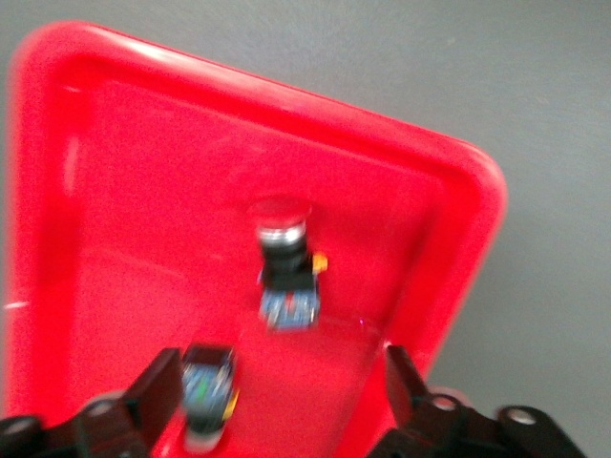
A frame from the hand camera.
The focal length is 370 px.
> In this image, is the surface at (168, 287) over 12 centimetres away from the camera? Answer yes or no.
Yes.
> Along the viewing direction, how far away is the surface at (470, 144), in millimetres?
Roughly 215 millimetres.
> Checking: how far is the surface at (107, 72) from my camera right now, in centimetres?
Roughly 19.6 centimetres.
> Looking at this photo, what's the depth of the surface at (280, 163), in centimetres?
Roughly 21.9 centimetres.
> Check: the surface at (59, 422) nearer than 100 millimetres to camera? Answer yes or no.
No.
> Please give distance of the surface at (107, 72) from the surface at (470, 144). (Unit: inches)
Roughly 8.1 inches.
